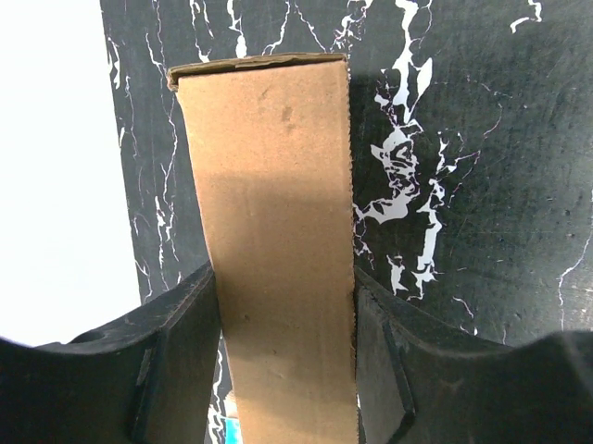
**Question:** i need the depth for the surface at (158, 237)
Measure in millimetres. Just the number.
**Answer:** 332

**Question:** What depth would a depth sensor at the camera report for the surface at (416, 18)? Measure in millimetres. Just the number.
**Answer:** 167

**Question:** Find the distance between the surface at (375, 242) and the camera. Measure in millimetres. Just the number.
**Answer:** 208

